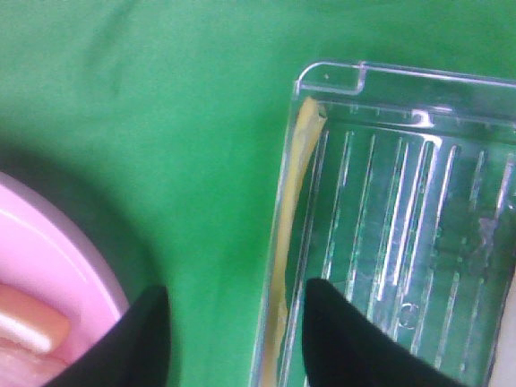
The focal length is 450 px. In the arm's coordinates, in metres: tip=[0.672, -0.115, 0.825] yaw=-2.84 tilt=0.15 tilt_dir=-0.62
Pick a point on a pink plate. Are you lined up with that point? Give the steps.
Pink plate: at (1, 227)
Where the gripper would land: (243, 222)
Offset right in the image ≈ -0.107 m
Offset up in the image ≈ -0.002 m
Image right, in the arm's axes = (cos(yaw), sin(yaw)) = (cos(-2.84), sin(-2.84)) = (-0.955, -0.297)
Image up, in the arm's axes = (-sin(yaw), cos(yaw)) = (0.297, -0.955)
Move = offset right × image right + offset up × image up = -0.107 × (-0.955, -0.297) + (-0.002) × (0.297, -0.955) = (0.102, 0.034) m
Target = tip + move = (0.672, -0.115) + (0.102, 0.034) = (0.774, -0.081) m
Distance to move = √(0.102² + 0.034²) = 0.108 m
Lined up (within 0.02 m)? 0.108 ≥ 0.02, so no
